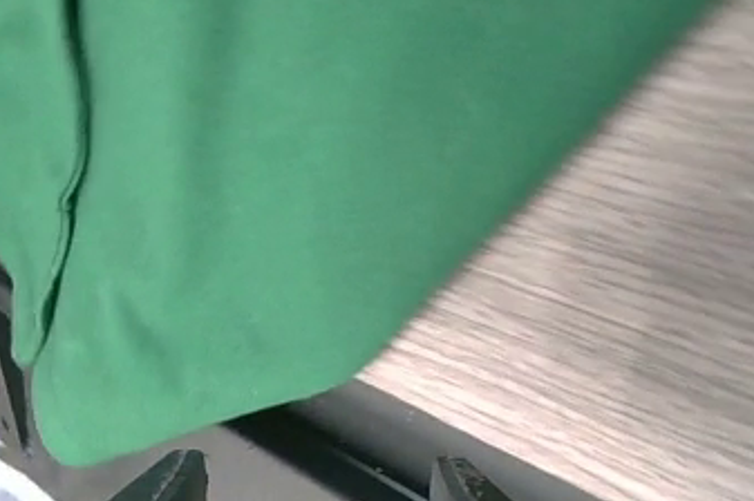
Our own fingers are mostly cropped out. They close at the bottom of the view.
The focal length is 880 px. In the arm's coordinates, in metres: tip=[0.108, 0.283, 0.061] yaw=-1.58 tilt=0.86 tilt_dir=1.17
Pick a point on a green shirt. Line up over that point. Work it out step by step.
Green shirt: at (218, 86)
Spot straight below the gripper: (499, 371)
Gap right in the image ≈ -0.065 m
Gap up in the image ≈ 0.046 m
Image right, in the arm's axes = (cos(yaw), sin(yaw)) = (cos(-1.58), sin(-1.58)) = (-0.009, -1.000)
Image up, in the arm's axes = (-sin(yaw), cos(yaw)) = (1.000, -0.009)
Move = gap right · image right + gap up · image up = -0.065 · (-0.009, -1.000) + 0.046 · (1.000, -0.009) = (0.047, 0.065) m
Target = tip + move = (0.108, 0.283) + (0.047, 0.065) = (0.155, 0.348) m
Length of the move = √(0.047² + 0.065²) = 0.080 m
Lined up before moving (within 0.02 m)? 0.080 ≥ 0.02, so no
